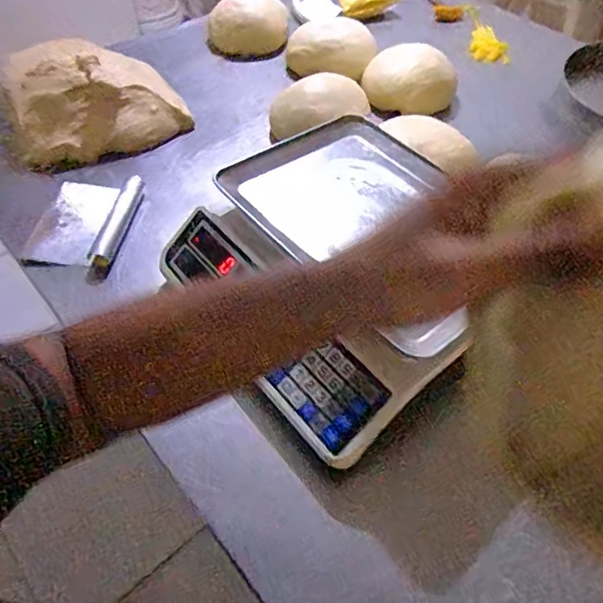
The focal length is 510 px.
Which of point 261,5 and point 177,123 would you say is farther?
point 261,5

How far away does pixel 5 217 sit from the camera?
31.70 inches

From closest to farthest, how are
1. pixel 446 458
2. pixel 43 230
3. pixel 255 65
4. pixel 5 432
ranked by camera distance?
1. pixel 5 432
2. pixel 446 458
3. pixel 43 230
4. pixel 255 65

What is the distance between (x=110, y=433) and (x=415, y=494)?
0.949ft

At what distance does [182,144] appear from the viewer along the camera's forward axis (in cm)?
79.9

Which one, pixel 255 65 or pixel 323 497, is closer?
pixel 323 497

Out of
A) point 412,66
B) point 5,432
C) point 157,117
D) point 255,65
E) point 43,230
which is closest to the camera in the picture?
point 5,432

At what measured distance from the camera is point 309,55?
2.943 feet

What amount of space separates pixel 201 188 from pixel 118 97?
177mm

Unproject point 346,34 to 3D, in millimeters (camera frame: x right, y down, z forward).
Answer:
(82, -480, 903)

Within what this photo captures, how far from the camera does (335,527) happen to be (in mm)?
468

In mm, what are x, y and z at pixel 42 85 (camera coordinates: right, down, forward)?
(-376, -313, 738)

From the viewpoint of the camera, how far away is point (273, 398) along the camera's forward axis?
47.9cm

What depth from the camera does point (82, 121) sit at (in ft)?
2.410

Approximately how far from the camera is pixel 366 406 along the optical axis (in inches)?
19.02

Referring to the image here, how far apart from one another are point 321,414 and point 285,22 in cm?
90.8

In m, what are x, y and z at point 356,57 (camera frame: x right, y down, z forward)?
(0.101, -0.449, 0.929)

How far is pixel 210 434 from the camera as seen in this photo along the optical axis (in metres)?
0.467

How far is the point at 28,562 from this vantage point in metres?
0.398

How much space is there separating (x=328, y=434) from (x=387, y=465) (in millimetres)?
61

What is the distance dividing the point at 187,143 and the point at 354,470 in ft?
1.860

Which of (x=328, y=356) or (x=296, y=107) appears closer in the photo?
(x=328, y=356)

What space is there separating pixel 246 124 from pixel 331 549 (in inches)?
24.60
